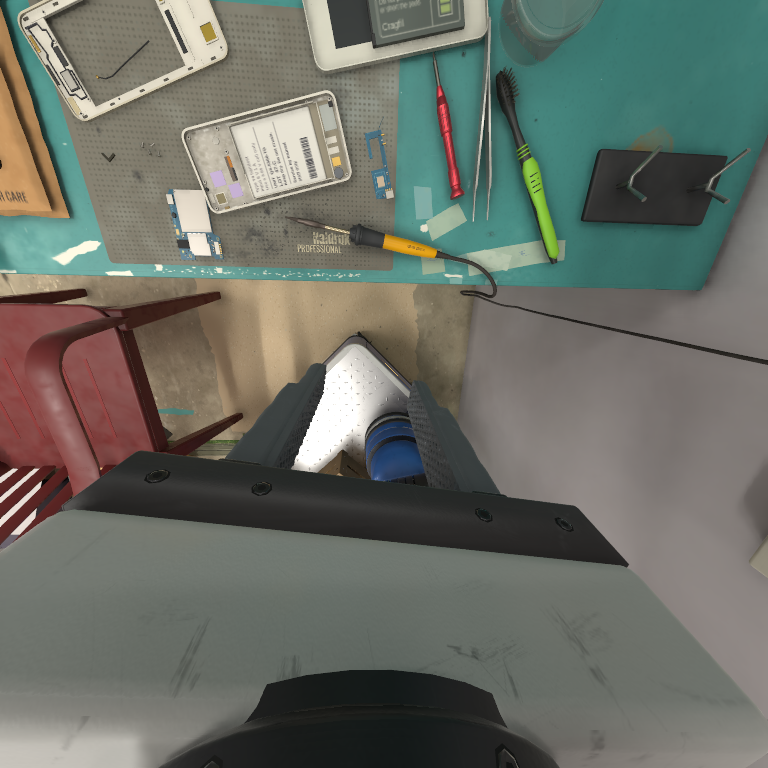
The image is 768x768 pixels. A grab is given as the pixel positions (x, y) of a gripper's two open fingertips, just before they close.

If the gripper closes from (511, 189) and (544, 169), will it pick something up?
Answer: Yes

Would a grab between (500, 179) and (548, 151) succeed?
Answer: Yes

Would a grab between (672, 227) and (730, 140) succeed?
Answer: Yes

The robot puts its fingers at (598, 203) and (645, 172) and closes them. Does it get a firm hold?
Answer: Yes

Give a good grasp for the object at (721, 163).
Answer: [[635, 235], [665, 138]]

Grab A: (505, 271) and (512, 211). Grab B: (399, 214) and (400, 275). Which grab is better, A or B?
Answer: B

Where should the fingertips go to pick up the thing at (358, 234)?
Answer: [[399, 264], [408, 229]]

